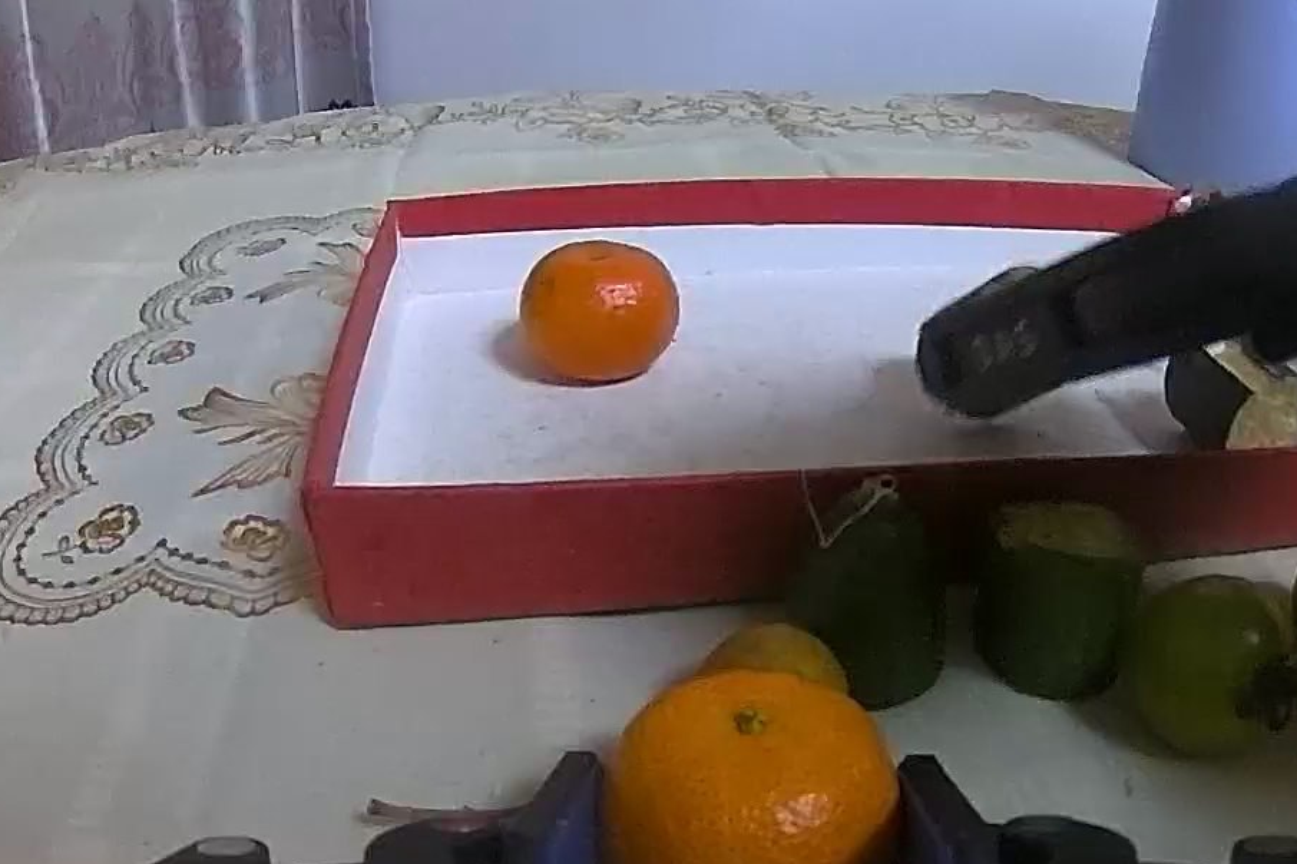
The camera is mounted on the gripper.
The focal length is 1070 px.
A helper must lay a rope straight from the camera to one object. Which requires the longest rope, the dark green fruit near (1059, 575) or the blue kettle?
the blue kettle
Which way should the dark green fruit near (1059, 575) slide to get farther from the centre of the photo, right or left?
right
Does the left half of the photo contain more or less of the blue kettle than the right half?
less
